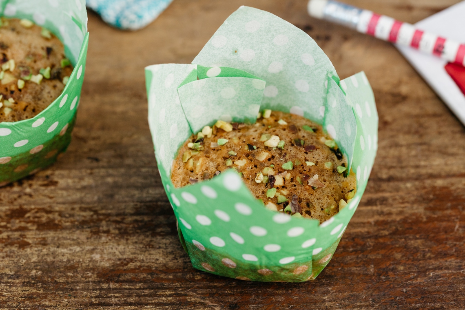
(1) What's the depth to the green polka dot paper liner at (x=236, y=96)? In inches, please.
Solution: Maybe 8.6 inches.
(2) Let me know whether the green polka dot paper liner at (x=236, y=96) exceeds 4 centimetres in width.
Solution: yes
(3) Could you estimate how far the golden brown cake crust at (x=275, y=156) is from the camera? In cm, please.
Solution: Roughly 21.2 centimetres.
